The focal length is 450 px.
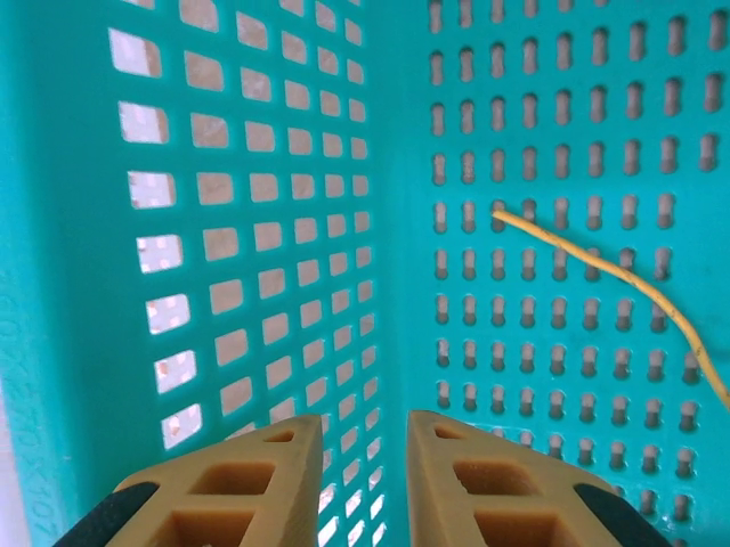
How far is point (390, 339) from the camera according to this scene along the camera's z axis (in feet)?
0.521

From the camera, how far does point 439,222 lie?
15.0 cm

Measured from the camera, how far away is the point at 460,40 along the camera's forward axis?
134 mm

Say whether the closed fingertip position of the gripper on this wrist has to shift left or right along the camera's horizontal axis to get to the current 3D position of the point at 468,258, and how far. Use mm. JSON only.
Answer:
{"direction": "right", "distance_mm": 34}

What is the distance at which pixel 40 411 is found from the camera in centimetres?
6.9

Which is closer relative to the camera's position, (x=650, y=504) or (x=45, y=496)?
(x=45, y=496)

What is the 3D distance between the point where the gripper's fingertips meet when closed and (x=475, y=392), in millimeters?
78

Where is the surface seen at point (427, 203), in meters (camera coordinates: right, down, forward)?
(0.021, -0.022, 0.148)

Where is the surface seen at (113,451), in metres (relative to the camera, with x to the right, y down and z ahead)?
(-0.042, 0.031, 0.076)

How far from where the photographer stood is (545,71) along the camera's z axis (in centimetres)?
13.2

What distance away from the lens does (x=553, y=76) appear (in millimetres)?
132

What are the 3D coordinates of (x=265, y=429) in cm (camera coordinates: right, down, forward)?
(-1.8, 2.9, 8.3)

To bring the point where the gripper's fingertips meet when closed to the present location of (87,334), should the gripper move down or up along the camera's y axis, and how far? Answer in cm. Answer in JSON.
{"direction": "up", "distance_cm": 2.4}

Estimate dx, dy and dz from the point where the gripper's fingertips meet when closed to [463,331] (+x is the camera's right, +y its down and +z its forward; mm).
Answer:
(34, -13, 62)

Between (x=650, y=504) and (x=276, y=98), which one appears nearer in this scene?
(x=276, y=98)

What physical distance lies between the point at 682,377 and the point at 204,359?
0.453 feet

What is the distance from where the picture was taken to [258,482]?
7.4 centimetres

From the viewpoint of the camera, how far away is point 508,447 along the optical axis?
2.95 inches

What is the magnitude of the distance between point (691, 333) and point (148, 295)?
144 mm

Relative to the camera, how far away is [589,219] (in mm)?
137

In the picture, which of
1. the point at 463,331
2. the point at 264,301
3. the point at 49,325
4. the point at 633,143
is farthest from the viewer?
the point at 463,331

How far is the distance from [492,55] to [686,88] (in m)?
0.054

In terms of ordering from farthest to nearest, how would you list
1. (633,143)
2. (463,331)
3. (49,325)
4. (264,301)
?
1. (463,331)
2. (633,143)
3. (264,301)
4. (49,325)

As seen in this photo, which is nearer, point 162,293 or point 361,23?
point 162,293

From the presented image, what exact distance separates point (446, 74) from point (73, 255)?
4.49 inches

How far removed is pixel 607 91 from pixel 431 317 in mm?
87

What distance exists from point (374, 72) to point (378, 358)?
0.095 m
